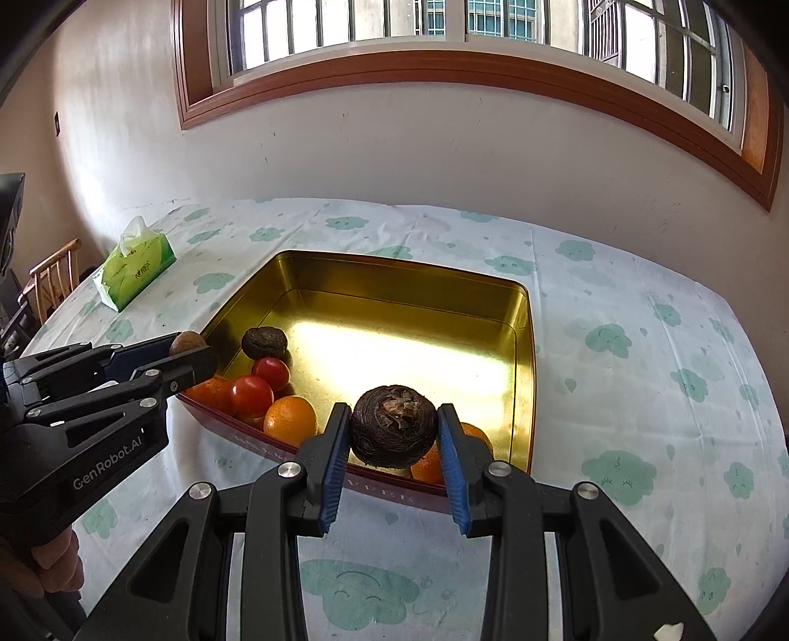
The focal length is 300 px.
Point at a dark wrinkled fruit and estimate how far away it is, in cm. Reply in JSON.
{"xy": [393, 421], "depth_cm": 10.7}
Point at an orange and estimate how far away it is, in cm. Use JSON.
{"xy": [291, 421], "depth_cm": 17.4}
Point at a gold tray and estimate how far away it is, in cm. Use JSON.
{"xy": [363, 323], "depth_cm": 27.6}
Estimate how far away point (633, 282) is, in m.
0.326
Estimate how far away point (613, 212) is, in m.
0.438
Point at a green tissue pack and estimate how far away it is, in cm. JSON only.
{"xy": [143, 254], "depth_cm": 32.7}
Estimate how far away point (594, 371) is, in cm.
22.7
